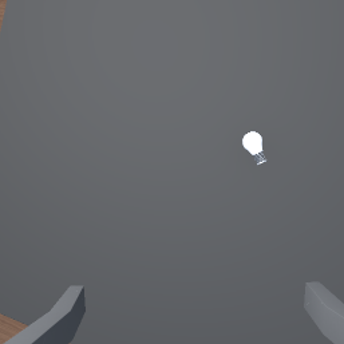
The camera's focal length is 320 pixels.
hey which is further back, the bulb near (255, 146) or point (3, 276) Answer: point (3, 276)
Along the viewing direction, how far away is point (197, 154) (inches)? Number only. Answer: 14.6
Estimate how far the bulb near (255, 146) lies from point (107, 186) in the physical scene. I need it in inches. Number only. Answer: 7.2
How far does point (3, 276) sit from point (111, 292) (inches)? Number only. Answer: 6.3
If I'm looking through this camera, how far away is point (137, 178) (inches)? Number only. Answer: 15.3
Can you measure point (137, 178) to point (197, 154) (inches)? Number only. Answer: 3.1
Does point (197, 209) lie beyond 20 inches of the camera? Write 1 for yes and 0 for no. Answer: 0
